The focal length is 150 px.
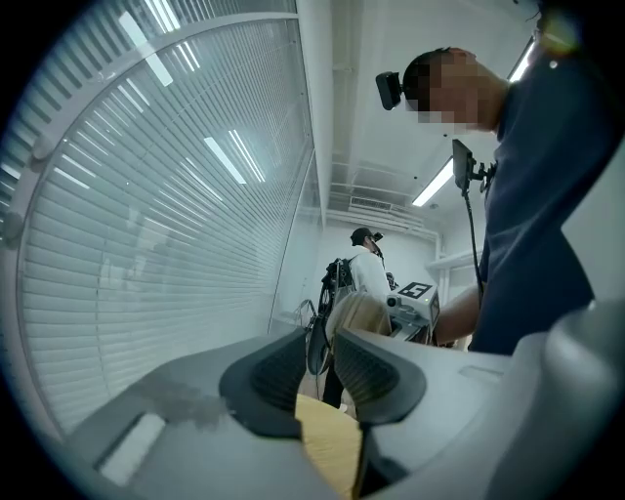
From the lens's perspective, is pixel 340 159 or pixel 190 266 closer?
pixel 190 266

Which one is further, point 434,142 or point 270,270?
point 434,142

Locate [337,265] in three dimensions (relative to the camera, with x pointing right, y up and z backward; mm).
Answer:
(149, -95, -1077)

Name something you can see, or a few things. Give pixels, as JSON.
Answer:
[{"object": "case", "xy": [358, 311]}]

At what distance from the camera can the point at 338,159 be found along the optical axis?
2652mm

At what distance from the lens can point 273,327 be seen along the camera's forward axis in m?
1.031

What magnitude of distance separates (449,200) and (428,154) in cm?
123.9

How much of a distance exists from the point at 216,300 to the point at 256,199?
429 mm

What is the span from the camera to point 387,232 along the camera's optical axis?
3.528 metres

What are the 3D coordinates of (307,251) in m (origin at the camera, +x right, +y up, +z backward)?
(-0.130, 0.010, -1.894)

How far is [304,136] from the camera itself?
3.225 feet

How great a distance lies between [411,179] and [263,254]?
3.169 m

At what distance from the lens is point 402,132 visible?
170.2 centimetres

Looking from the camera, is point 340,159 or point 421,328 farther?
point 340,159

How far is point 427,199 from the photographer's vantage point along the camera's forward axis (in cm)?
211.0

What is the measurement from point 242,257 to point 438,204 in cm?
382.9

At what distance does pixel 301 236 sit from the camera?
4.838 ft

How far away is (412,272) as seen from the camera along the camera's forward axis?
3214 mm
